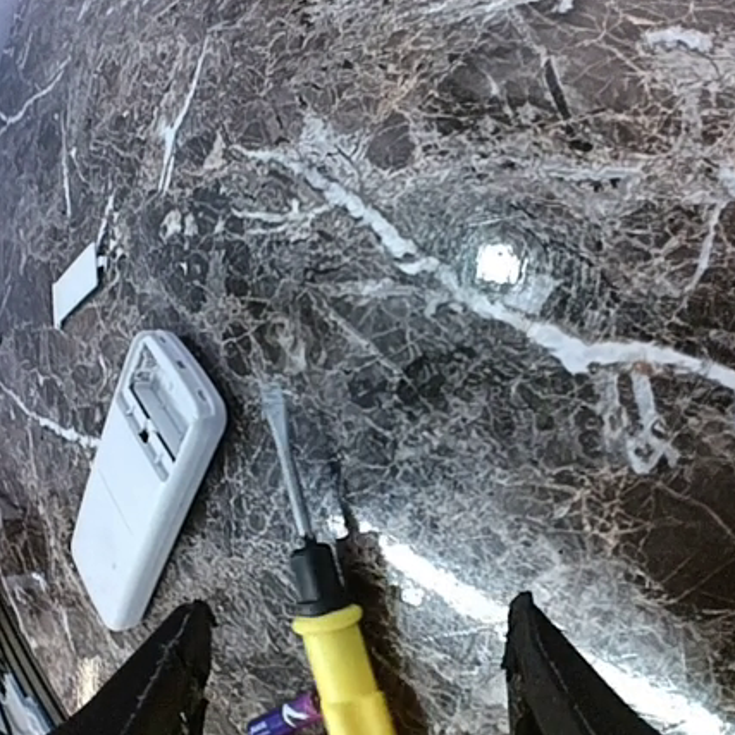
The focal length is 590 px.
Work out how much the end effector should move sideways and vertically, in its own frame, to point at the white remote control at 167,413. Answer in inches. 2.6 in to the left, 0.8 in down
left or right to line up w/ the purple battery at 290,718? left
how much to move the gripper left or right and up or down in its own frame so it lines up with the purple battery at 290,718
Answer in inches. 0.8 in to the left, 3.4 in down
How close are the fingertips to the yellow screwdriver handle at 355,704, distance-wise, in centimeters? around 6.4 cm
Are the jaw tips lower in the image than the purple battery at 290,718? no
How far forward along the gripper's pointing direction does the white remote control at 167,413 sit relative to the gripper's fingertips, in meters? around 0.103 m
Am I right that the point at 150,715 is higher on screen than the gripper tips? no
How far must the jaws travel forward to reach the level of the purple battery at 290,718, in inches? around 1.1 in
